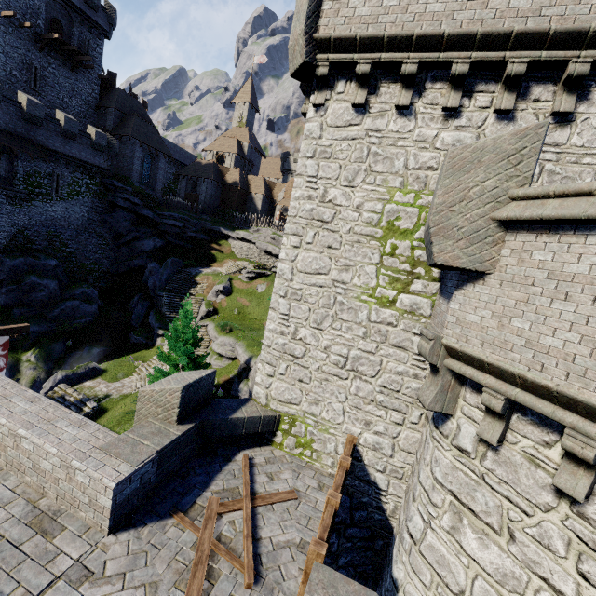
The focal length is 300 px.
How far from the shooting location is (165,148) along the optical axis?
40406 millimetres

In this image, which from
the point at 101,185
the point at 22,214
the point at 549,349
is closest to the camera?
the point at 549,349

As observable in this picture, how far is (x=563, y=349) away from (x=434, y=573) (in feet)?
15.5

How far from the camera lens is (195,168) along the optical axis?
47375 millimetres

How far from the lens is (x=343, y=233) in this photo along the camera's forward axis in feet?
24.3

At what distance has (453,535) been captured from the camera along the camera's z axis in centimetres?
517

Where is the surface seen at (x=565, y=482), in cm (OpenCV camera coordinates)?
(342, 236, 380)

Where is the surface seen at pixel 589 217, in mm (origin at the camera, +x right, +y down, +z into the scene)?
(3454, -953, 3525)

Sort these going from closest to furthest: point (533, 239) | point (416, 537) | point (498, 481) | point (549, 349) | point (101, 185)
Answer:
point (549, 349)
point (533, 239)
point (498, 481)
point (416, 537)
point (101, 185)

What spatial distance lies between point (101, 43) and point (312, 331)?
47.7 meters

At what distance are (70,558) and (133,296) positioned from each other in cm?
3531

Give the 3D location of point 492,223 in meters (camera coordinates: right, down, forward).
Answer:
(2.98, -1.14, 4.57)

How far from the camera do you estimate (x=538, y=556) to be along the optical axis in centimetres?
411

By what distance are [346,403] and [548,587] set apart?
14.4 feet

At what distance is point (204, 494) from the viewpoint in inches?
254

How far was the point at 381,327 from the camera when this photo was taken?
725cm

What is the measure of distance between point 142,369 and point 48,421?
20.2 metres

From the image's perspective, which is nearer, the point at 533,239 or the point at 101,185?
the point at 533,239

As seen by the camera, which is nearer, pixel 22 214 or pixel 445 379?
pixel 445 379

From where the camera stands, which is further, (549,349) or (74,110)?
(74,110)

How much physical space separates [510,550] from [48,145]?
1565 inches

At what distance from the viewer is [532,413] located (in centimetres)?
437

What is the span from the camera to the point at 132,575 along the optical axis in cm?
470
